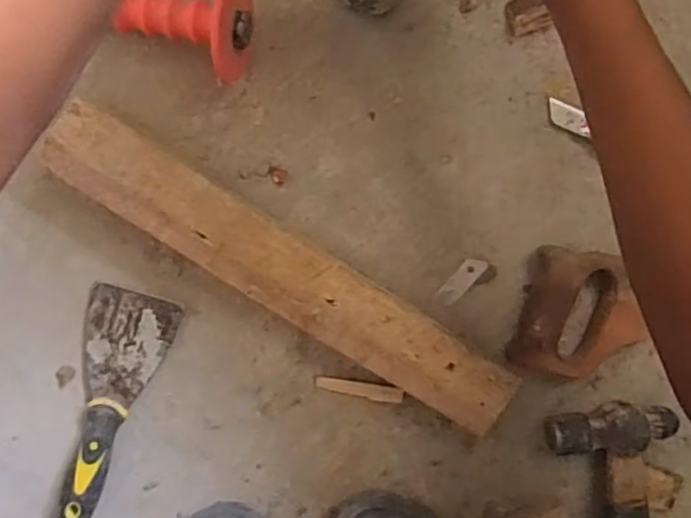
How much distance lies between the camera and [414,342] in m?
0.50

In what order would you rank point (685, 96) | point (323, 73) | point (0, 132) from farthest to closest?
point (323, 73) > point (685, 96) > point (0, 132)

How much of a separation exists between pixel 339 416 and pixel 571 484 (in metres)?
0.22

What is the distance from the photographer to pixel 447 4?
0.51 meters

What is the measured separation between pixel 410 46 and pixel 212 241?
22.2cm

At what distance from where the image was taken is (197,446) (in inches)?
21.21

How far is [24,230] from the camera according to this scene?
19.63 inches

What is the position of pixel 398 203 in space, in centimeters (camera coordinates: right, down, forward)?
(4.5, -4.6, 52.5)

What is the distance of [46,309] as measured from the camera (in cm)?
51.3

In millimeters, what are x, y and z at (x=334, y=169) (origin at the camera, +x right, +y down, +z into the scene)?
(-9, -74, 518)

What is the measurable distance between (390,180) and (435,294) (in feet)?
0.34

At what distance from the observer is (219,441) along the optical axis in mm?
540

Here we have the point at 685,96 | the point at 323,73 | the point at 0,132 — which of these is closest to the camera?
the point at 0,132

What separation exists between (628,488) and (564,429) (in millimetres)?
78

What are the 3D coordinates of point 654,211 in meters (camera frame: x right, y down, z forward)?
(0.162, -0.025, 0.324)

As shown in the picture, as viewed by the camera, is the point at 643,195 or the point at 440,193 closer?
the point at 643,195

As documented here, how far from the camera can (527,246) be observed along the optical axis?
537mm

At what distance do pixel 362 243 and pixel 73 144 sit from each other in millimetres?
231

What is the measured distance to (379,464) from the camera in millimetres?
551

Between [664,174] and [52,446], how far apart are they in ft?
1.63

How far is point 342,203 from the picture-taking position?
1.713ft

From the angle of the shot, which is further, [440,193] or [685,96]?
[440,193]

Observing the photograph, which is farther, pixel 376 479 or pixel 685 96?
pixel 376 479
